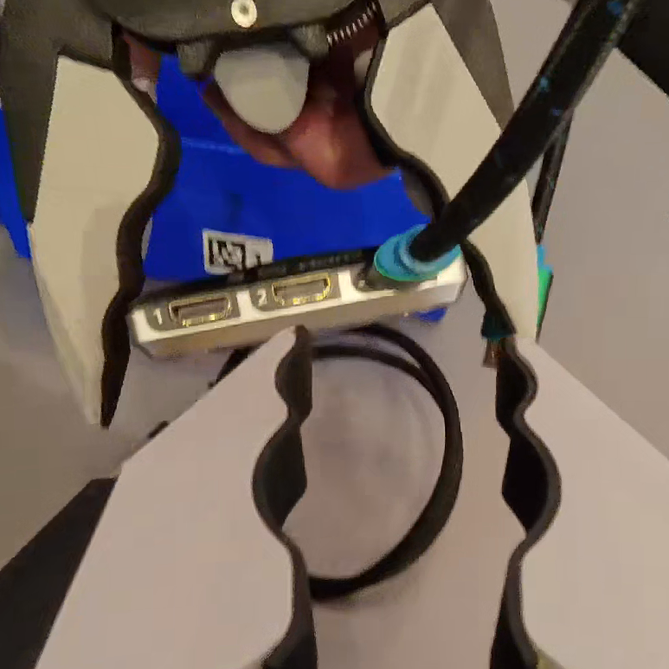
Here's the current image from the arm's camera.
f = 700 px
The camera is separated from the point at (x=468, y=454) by 0.375 m.
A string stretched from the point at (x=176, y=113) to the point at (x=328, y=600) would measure 0.417 m.
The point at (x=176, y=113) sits 0.582 m from the camera.
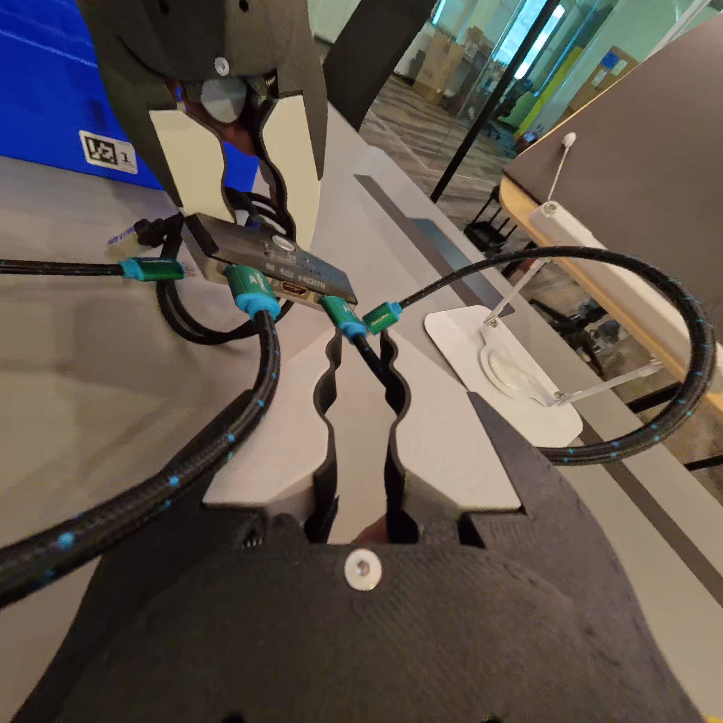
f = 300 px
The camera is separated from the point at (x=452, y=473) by 0.070 m.
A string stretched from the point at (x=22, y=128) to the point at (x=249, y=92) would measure 0.269 m.
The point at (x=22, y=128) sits 0.266 m from the camera.
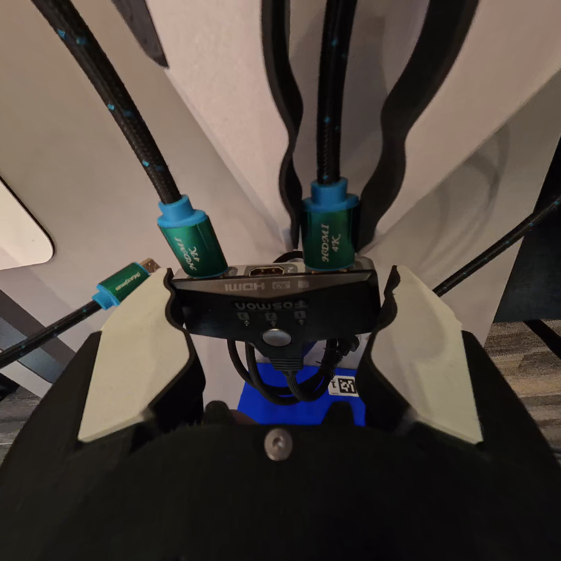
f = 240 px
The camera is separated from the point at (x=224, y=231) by 0.230 m.
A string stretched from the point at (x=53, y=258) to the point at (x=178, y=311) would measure 0.267 m.
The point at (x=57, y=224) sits 0.235 m from the camera.
